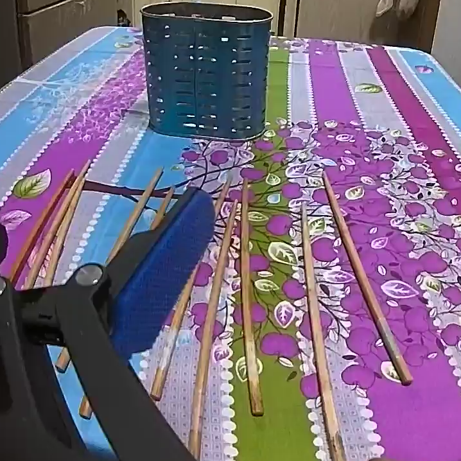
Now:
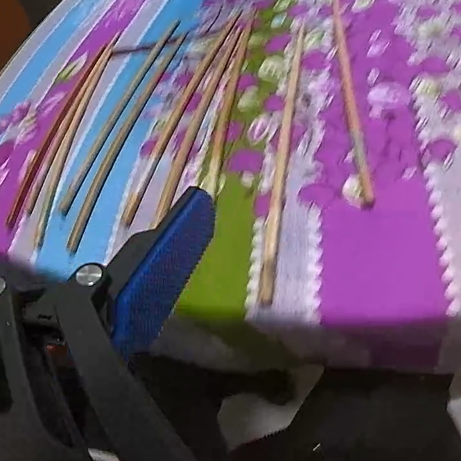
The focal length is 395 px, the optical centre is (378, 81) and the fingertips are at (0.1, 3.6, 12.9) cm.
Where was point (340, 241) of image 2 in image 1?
[390, 413]
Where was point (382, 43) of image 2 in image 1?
[382, 238]
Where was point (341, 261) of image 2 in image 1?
[396, 428]
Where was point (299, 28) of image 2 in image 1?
[300, 213]
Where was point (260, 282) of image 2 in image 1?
[330, 453]
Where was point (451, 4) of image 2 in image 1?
[433, 201]
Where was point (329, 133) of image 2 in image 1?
[355, 321]
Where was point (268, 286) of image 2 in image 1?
[340, 458]
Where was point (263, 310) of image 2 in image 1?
out of view
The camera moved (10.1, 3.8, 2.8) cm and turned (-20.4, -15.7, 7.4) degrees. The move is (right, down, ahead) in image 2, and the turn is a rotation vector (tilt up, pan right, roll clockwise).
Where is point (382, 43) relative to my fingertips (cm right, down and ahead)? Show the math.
Same point in image 1: (382, 238)
Lens distortion: small
With the camera's turn undone = (382, 238) rotated by (20.4, 15.7, -7.4) degrees = (501, 84)
Parallax in x = 501 − 382 = 119 px
Pixels from centre = 501 − 378 = 123 px
Depth = (focal length × move right − pixels from centre × move ahead) ÷ parallax = (395 × 10.1 − 123 × 2.8) ÷ 119 = (3989.5 − 344.4) ÷ 119 = 3645.1 ÷ 119 = 30.6 cm
Right of the camera = (x − centre x) × depth ÷ focal length = (382 − 378) × 30.6 ÷ 395 = 0.3 cm
Down from the camera = (y − centre y) × depth ÷ focal length = (43 − 81) × 30.6 ÷ 395 = -2.9 cm
Offset = (right, down, depth) − fingertips = (0.3, -2.9, 30.6) − (0.1, 3.6, 12.9) = (0.2, -6.5, 17.7) cm
Would the fingertips close on that exact spot? no
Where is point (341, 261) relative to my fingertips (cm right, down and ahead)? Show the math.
Same point in image 1: (396, 428)
Lens distortion: too large to triangulate
Depth by eye ≈ 17.8 cm
Right of the camera ≈ -1.8 cm
Down from the camera ≈ 8.8 cm
Offset = (right, down, depth) − fingertips = (-1.8, 8.8, 17.8) − (0.1, 3.6, 12.9) = (-1.9, 5.2, 4.9) cm
Would the fingertips close on that exact spot? no
